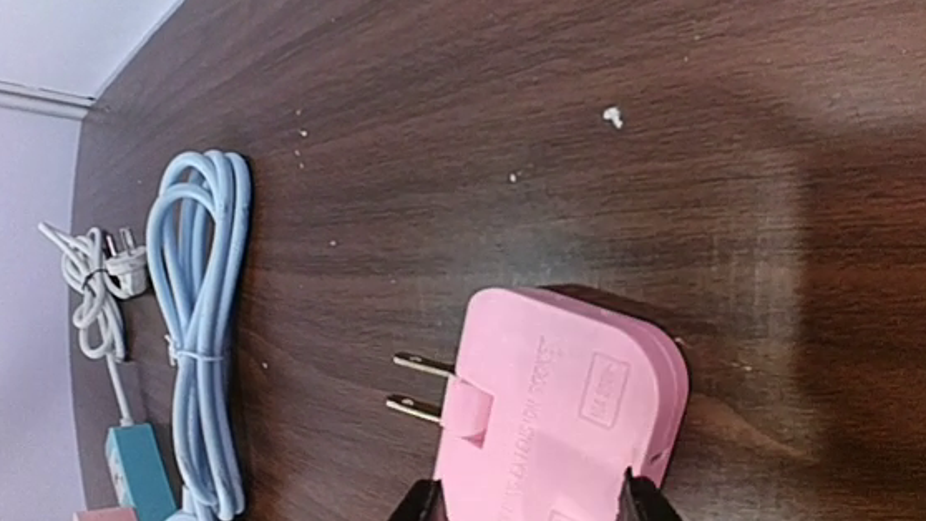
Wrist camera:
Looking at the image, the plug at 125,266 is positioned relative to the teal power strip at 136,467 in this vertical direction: up.
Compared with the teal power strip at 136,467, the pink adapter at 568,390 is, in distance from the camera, closer.
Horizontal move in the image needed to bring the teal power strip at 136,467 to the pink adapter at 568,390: right.
